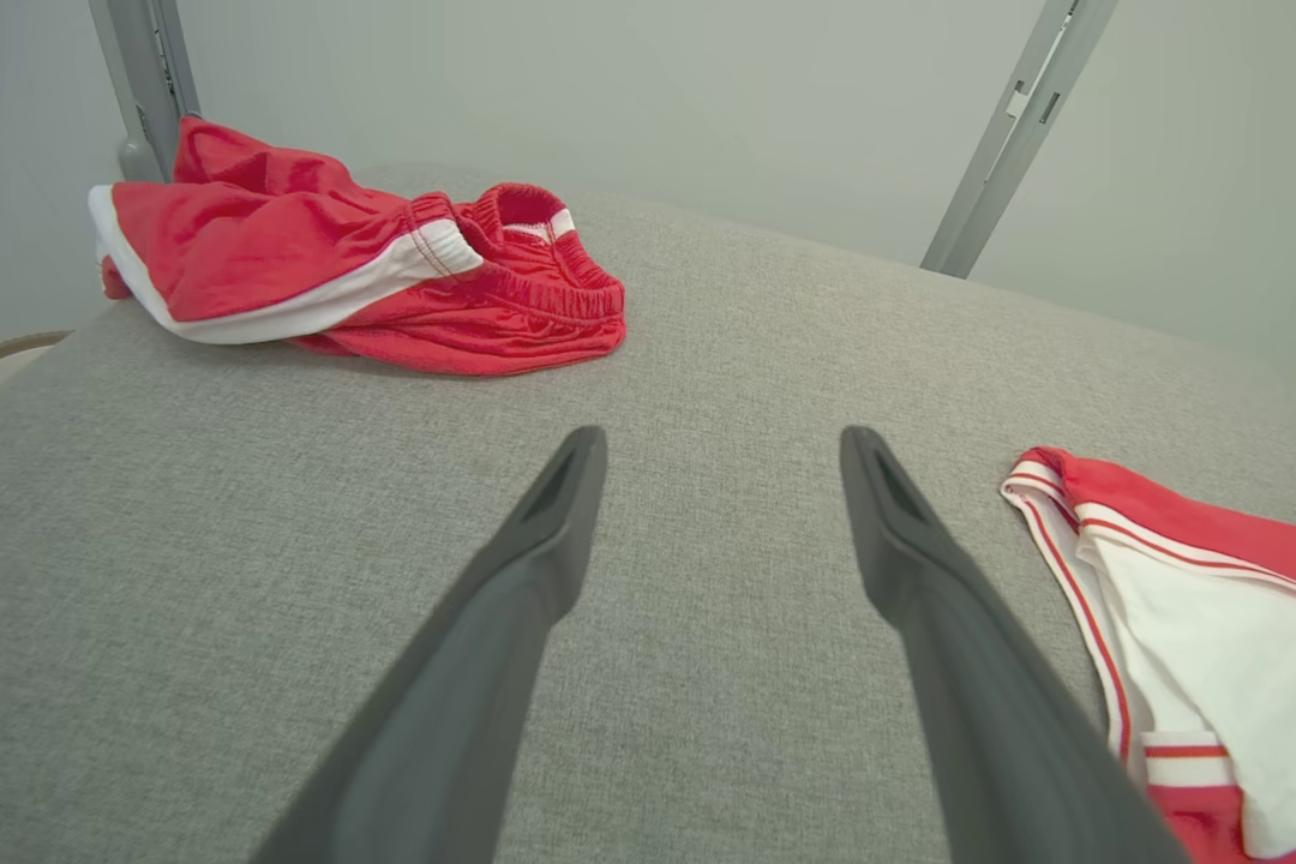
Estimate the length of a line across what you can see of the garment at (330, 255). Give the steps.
Physical size ≈ 26.1 cm
Opposite edges: (89, 207), (621, 315)
Size in pixels = sqrt((621 - 89)^2 + (315 - 207)^2) = 543 px
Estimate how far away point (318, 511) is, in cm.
20.3
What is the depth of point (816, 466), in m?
0.267
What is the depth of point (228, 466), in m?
0.209
